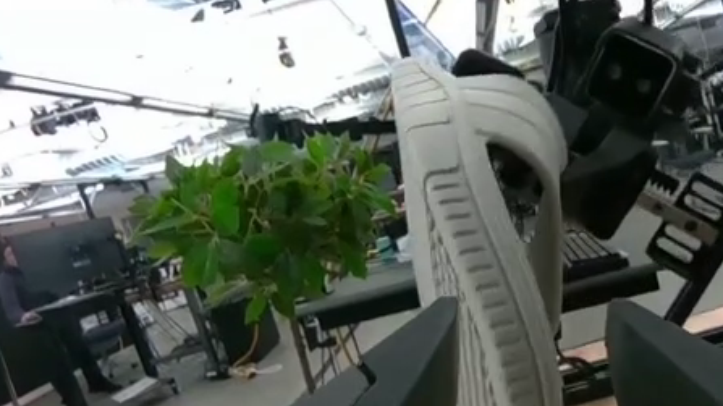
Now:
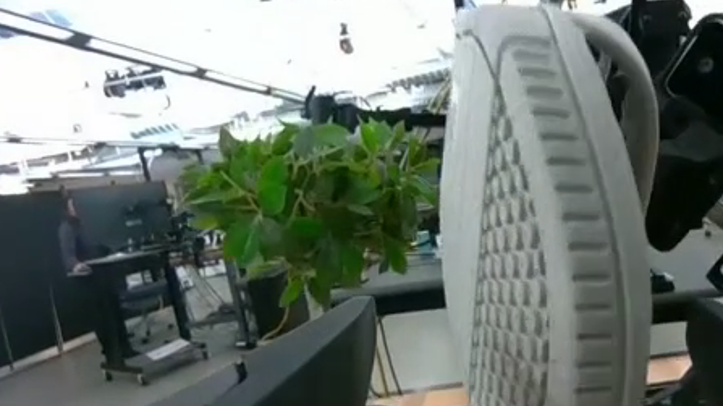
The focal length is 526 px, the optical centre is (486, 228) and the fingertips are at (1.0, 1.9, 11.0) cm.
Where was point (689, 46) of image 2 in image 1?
[599, 56]
